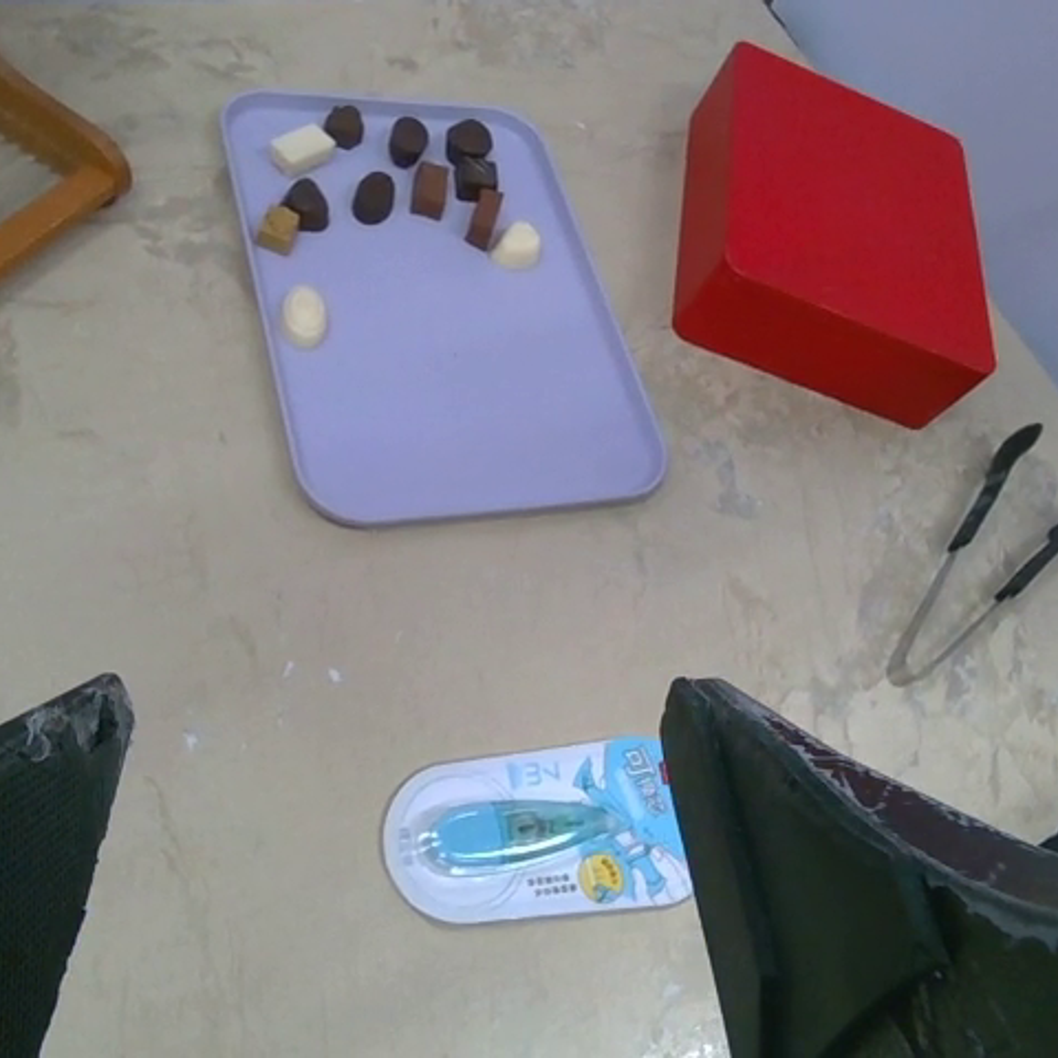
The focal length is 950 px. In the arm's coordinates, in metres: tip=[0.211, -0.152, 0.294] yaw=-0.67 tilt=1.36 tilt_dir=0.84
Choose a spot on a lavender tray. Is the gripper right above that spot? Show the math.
Lavender tray: at (468, 408)
Where the gripper would land: (245, 935)
Gap right in the picture ~ 0.092 m
Gap up in the picture ~ 0.281 m
Picture right, in the arm's axes = (cos(yaw), sin(yaw)) = (cos(-0.67), sin(-0.67)) = (0.784, -0.621)
Picture up, in the arm's axes = (-sin(yaw), cos(yaw)) = (0.621, 0.784)
Move = gap right * picture right + gap up * picture up = 0.092 * (0.784, -0.621) + 0.281 * (0.621, 0.784) = (0.247, 0.163) m
Goal = tip + move = (0.211, -0.152) + (0.247, 0.163) = (0.458, 0.011) m
Length of the move = sqrt(0.247**2 + 0.163**2) = 0.296 m
Lined up (within 0.02 m)? 0.296 >= 0.02, so no
